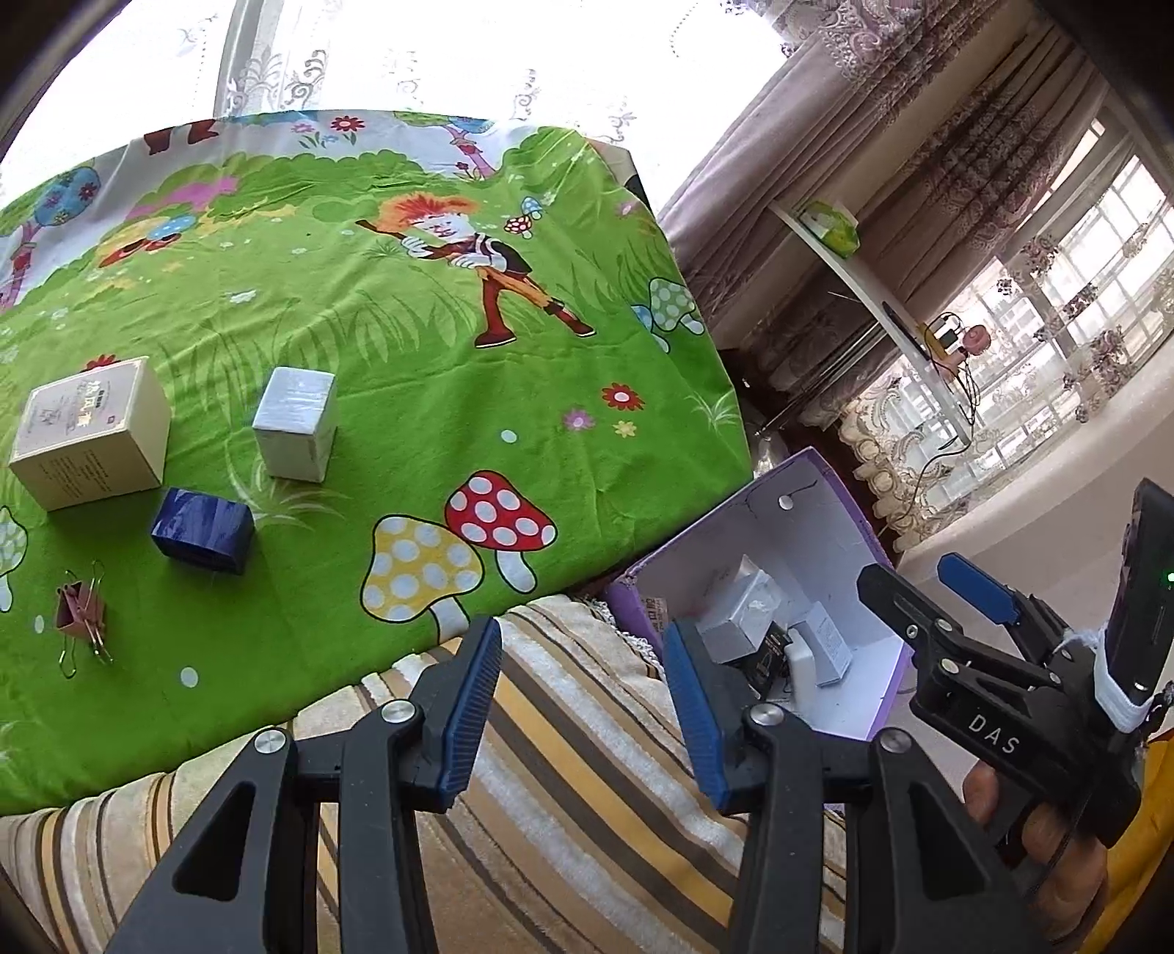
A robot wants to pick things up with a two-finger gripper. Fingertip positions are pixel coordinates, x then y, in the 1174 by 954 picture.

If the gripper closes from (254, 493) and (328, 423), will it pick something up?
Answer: No

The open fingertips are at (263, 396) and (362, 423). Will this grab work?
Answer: Yes

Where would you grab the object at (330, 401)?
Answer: [[245, 404], [371, 440]]

